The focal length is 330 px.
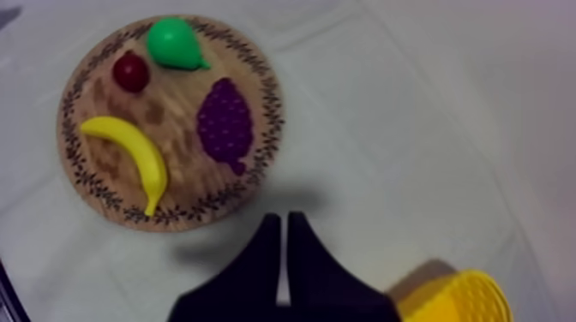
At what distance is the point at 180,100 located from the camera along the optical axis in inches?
15.72

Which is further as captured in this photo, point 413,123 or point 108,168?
point 413,123

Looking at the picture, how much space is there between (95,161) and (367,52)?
1.341ft

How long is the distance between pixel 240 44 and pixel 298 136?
0.15 metres

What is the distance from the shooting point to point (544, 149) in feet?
1.24

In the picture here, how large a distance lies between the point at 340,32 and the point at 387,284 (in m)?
0.37

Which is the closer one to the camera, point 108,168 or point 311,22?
point 108,168

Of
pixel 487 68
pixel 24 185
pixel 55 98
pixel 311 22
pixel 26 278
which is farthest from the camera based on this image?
pixel 311 22

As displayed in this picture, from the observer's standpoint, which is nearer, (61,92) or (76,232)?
(76,232)

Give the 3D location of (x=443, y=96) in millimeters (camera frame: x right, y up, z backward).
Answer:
(231, 104, -486)

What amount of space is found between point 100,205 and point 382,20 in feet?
1.61

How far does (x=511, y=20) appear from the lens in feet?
1.10

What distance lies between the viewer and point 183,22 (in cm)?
37.3

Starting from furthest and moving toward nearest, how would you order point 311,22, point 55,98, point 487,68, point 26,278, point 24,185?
1. point 311,22
2. point 487,68
3. point 55,98
4. point 24,185
5. point 26,278

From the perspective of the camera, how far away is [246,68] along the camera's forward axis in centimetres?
42.1

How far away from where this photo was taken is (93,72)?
377 millimetres

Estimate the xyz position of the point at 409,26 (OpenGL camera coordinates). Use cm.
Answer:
(17.4, 21.1, -46.8)

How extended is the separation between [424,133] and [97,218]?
0.46 m

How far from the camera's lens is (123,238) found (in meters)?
0.34

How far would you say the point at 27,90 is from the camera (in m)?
0.35

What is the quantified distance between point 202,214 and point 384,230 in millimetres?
226

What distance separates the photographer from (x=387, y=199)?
1.395ft

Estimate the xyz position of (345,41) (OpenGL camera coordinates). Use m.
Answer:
(0.073, 0.182, -0.477)
